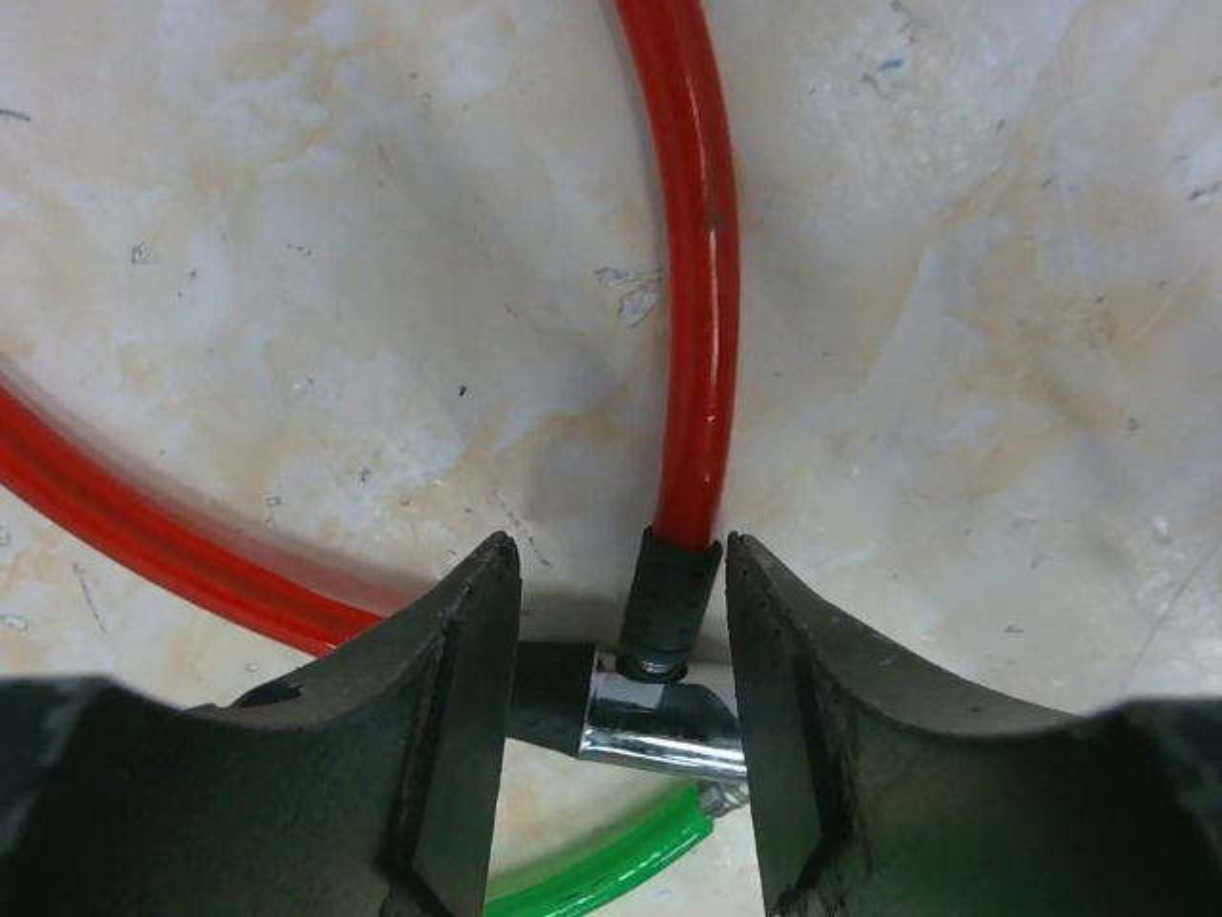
Edge to edge, the black sleeve at (674, 583) spans 16 millimetres.
From the lens, the black sleeve at (674, 583) is about 149 millimetres away.
Measured end to end, the black sleeve at (674, 583) is approximately 25 millimetres.
The distance of the silver lock barrel at (659, 717) from the black sleeve at (674, 583) is about 28 millimetres.
